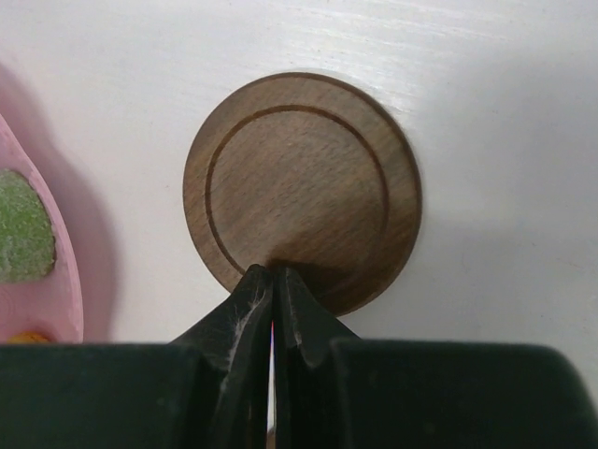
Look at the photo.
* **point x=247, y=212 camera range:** 14.8 cm.
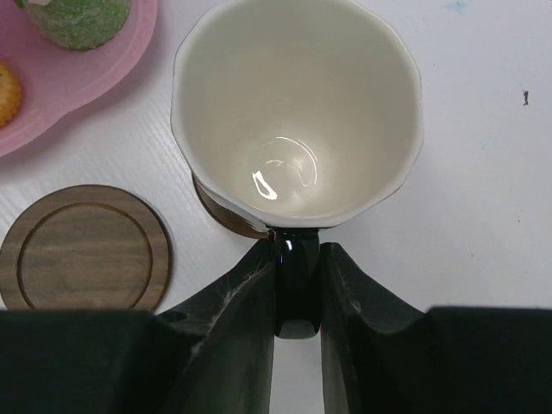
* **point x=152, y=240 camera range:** 21.8 cm.
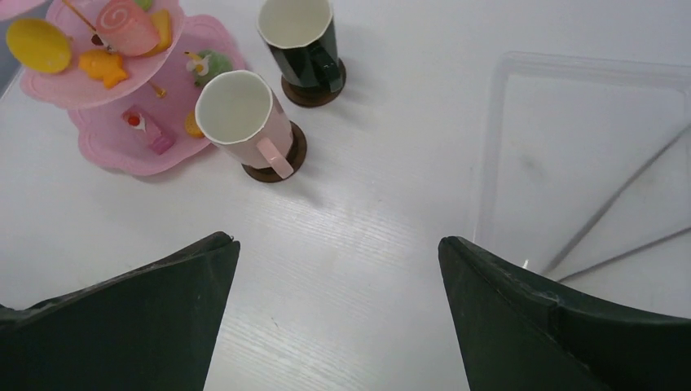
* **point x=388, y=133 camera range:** 44.8 cm.
